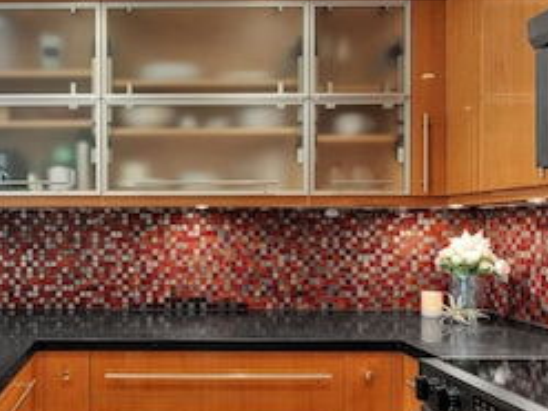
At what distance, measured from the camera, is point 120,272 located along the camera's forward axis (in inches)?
120

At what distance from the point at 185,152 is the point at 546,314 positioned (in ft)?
4.69

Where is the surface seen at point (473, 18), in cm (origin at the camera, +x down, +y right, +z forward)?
(-65, 68, 276)

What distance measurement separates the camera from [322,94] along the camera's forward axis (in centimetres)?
292

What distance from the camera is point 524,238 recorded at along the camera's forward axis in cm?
296

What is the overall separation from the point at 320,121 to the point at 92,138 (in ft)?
2.93

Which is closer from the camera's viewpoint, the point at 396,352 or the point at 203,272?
the point at 396,352

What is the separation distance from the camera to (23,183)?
8.90 ft

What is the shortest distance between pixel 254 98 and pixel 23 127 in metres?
0.91

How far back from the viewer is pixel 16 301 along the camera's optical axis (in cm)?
298

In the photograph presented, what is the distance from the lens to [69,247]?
3.02m

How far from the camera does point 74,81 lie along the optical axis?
9.10 ft

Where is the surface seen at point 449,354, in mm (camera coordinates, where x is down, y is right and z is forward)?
(441, 500, 2271)

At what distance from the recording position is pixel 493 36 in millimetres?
2606

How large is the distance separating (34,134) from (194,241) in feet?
2.68

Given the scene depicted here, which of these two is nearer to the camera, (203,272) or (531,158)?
(531,158)

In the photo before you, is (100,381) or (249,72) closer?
(100,381)

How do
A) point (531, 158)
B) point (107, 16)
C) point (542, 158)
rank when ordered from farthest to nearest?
point (107, 16) > point (531, 158) > point (542, 158)

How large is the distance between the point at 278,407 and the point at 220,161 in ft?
3.16

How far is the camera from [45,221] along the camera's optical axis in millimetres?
3004

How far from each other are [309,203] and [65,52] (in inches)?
44.2

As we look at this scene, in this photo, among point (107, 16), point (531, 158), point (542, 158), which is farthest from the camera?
point (107, 16)

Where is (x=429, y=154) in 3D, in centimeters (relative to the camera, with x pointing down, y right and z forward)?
(-19, 57, 297)
